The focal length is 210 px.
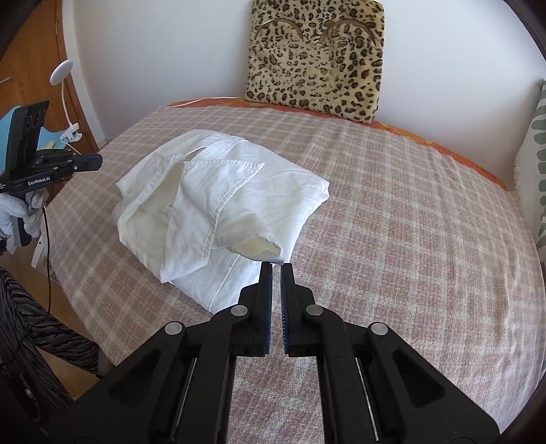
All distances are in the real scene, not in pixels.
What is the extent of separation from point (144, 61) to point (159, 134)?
610 millimetres

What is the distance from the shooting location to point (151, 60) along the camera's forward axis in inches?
24.26

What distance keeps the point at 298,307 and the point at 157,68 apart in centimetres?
101.8

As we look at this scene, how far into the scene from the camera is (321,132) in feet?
1.285

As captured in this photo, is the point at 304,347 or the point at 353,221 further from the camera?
the point at 353,221

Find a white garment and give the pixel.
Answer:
(222, 191)

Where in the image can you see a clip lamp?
[61,70]

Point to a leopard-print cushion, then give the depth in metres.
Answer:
[317, 58], 0.407 metres

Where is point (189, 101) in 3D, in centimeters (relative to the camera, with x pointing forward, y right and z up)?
(60.1, -28.6, 38.8)

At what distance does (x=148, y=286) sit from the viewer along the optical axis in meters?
0.193

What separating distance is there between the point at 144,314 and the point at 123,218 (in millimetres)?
113

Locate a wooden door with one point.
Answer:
(34, 51)

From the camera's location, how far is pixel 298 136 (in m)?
0.386

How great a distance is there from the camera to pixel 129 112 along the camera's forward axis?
91.8 centimetres

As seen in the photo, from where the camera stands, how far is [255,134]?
39.5cm

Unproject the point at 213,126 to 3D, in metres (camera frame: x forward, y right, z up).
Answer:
(0.430, -0.135, 0.200)

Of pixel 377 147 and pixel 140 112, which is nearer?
pixel 377 147

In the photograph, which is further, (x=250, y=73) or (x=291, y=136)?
(x=250, y=73)

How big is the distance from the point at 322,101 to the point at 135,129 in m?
0.551

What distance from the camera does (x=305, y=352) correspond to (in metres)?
0.064

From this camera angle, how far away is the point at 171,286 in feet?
0.646
